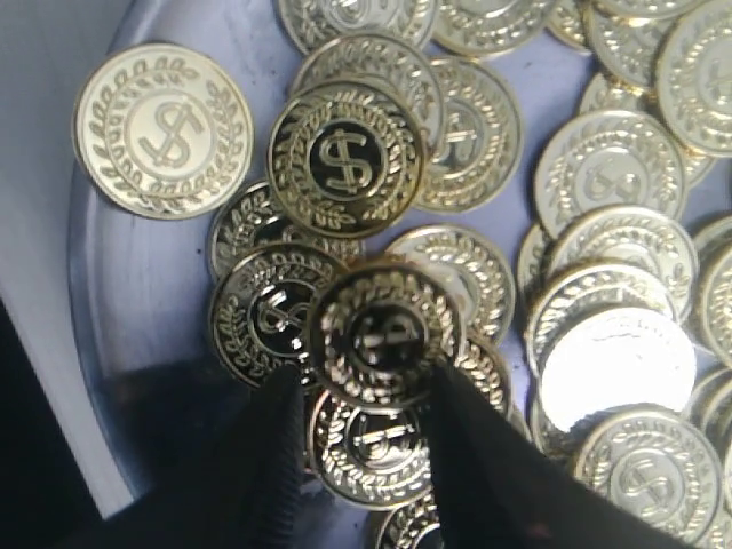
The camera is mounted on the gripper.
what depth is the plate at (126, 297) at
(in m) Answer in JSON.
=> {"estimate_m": 0.121}
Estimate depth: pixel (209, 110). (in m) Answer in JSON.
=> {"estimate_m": 0.114}
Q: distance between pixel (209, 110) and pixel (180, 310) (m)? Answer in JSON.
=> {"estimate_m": 0.043}
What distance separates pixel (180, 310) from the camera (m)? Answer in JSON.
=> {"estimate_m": 0.123}
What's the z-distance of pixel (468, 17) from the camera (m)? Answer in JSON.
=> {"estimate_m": 0.118}
